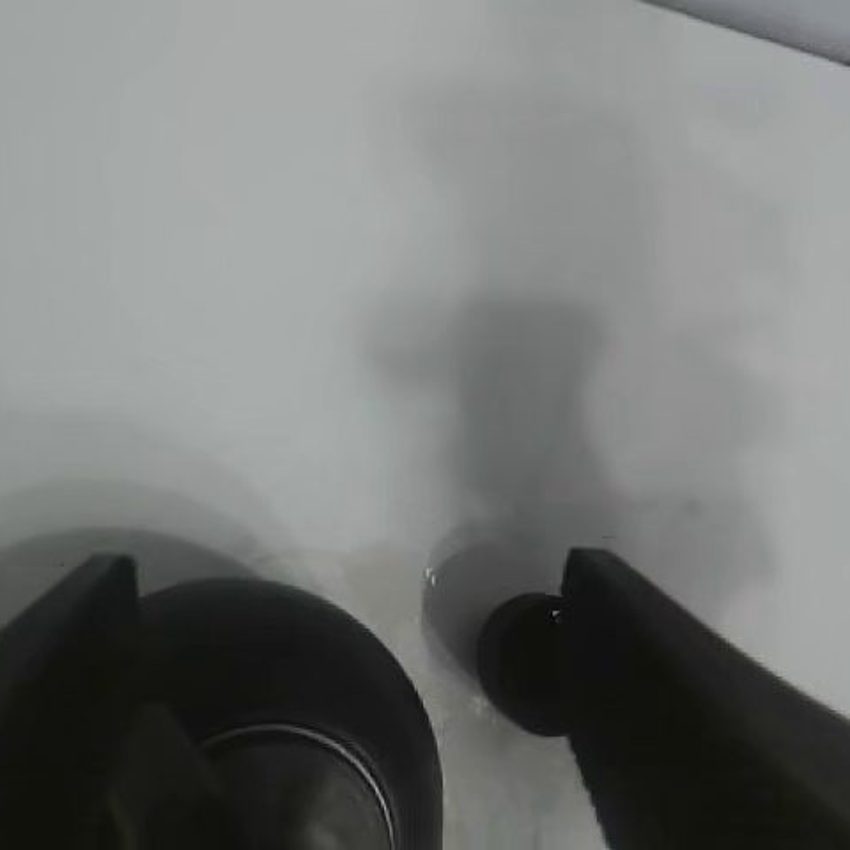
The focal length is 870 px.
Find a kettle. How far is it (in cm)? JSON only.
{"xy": [296, 710], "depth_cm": 25.6}
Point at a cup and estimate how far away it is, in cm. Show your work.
Pixel: (525, 664)
Endpoints: (517, 598), (524, 730)
Apparent size = sqrt((524 - 517)^2 + (730 - 598)^2) = 132 px
Real size: about 5.2 cm
Depth = focal length * real size / apparent size = 870 * 5.2 / 132 = 34.3 cm
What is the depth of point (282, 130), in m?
0.371
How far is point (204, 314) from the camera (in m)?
0.352
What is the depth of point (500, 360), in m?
0.390
